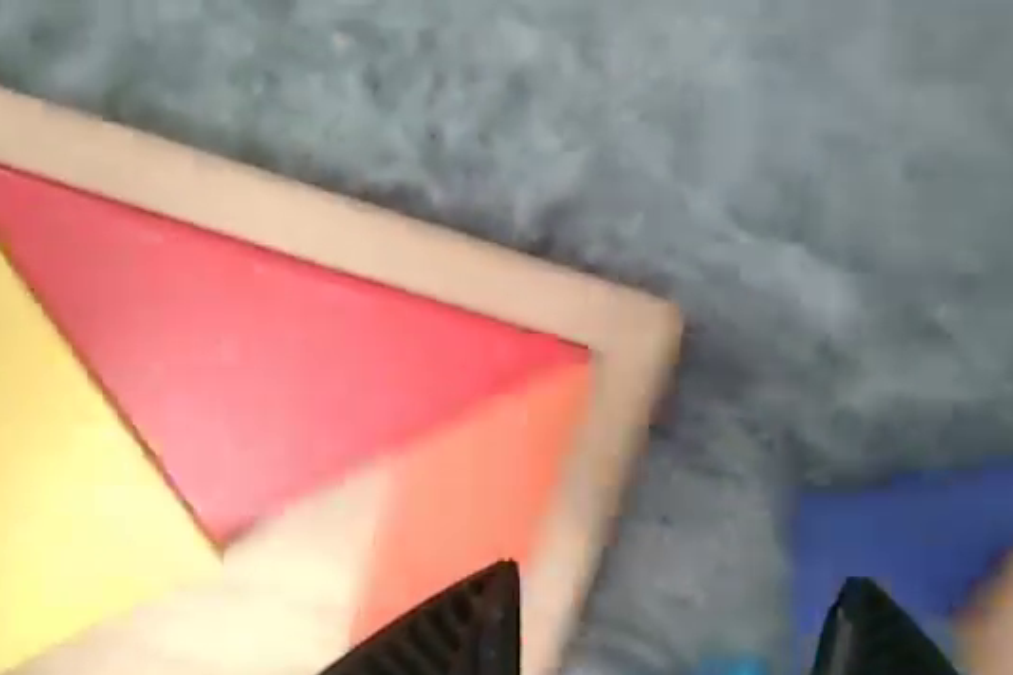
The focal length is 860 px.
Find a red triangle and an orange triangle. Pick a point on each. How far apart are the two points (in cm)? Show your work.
Red triangle: pixel (264, 370), depth ≈ 13.4 cm
Orange triangle: pixel (471, 488), depth ≈ 13.9 cm
Difference in the image plane ≈ 3.7 cm
Depth difference = 13.9 - 13.4 = 0.5 cm
Straight-line distance = √(difference in the image plane² + depth difference²) = √(3.7² + 0.5²) = 3.7 cm
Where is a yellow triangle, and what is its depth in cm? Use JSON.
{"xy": [71, 531], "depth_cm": 14.2}
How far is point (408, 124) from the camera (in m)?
0.131
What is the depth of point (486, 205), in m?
0.134
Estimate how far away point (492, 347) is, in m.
0.132
